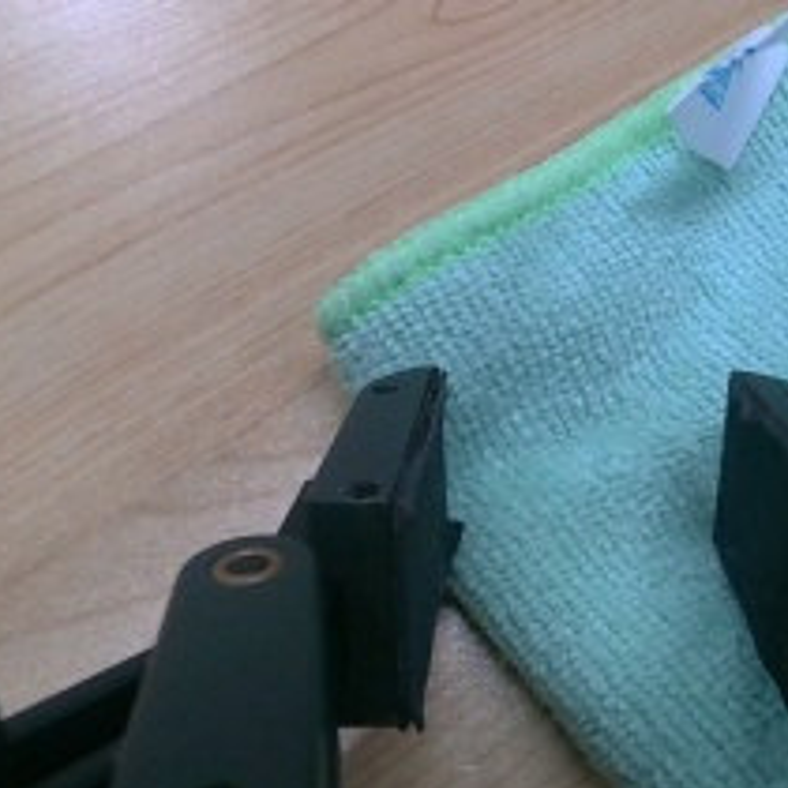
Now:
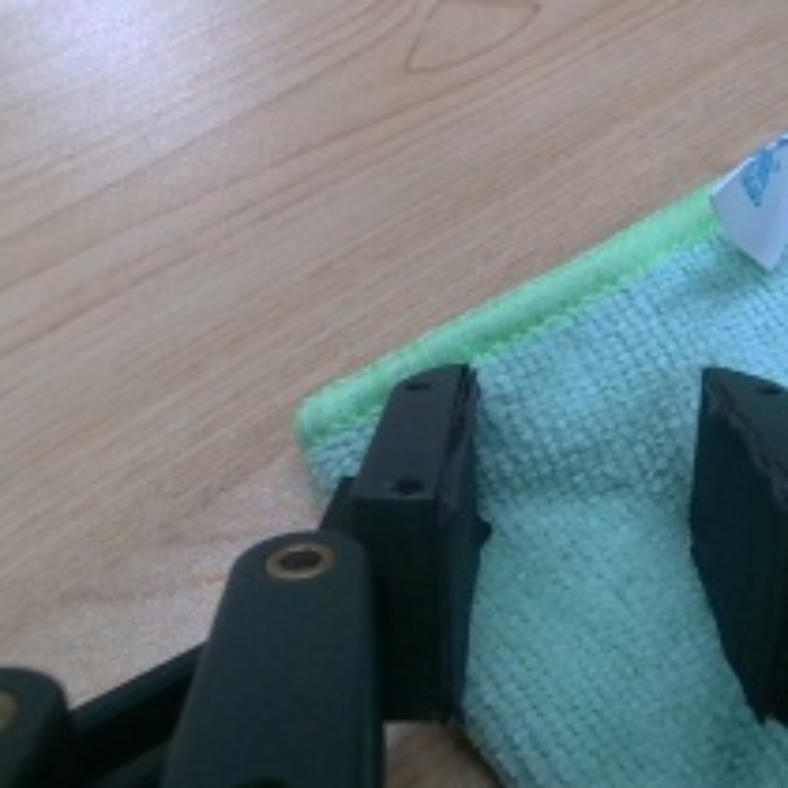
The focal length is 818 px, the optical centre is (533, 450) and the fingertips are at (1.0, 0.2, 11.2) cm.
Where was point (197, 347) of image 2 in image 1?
[241, 279]
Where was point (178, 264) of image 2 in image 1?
[220, 201]
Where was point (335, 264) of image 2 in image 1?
[371, 205]
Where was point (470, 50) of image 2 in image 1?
[496, 4]
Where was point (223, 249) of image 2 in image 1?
[262, 188]
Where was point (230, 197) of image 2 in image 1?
[267, 139]
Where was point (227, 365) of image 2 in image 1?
[271, 297]
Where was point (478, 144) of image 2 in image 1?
[503, 93]
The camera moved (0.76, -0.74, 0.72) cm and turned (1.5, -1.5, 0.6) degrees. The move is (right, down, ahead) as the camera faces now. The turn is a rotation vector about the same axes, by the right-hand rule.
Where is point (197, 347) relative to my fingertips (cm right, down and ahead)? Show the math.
In image 1: (241, 279)
Lens distortion: small
With the camera's turn undone = (241, 279) rotated by (-1.5, 1.5, -0.6) degrees = (265, 306)
Shift in x = 265 - 197 = 68 px
Pixels from centre = 265 - 533 = -268 px
Depth = (focal length * move right - pixels from centre * move ahead) / shift = (818 * 0.76 - (-268) * 0.72) / 68 = (621.68 - (-192.96)) / 68 = 814.64 / 68 = 12.0 cm
Right of the camera = (x - centre x) * depth / focal length = (197 - 533) * 12.0 / 818 = -4.9 cm
Down from the camera = (y - centre y) * depth / focal length = (347 - 450) * 12.0 / 818 = -1.5 cm
From the fingertips = (right, down, depth) - fingertips = (-4.9, -1.5, 12.0) - (1.0, 0.2, 11.2) = (-5.9, -1.7, 0.8) cm
Between the fingers? no
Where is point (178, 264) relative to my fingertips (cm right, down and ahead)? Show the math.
In image 1: (220, 201)
Lens distortion: small
With the camera's turn undone = (220, 201) rotated by (-1.5, 1.5, -0.6) degrees = (244, 230)
Shift in x = 244 - 178 = 66 px
Pixels from centre = 244 - 533 = -289 px
Depth = (focal length * move right - pixels from centre * move ahead) / shift = (818 * 0.76 - (-289) * 0.72) / 66 = (621.68 - (-208.08)) / 66 = 829.76 / 66 = 12.6 cm
Right of the camera = (x - centre x) * depth / focal length = (178 - 533) * 12.6 / 818 = -5.5 cm
Down from the camera = (y - centre y) * depth / focal length = (264 - 450) * 12.6 / 818 = -2.9 cm
From the fingertips = (right, down, depth) - fingertips = (-5.5, -2.9, 12.6) - (1.0, 0.2, 11.2) = (-6.5, -3.1, 1.4) cm
Between the fingers? no
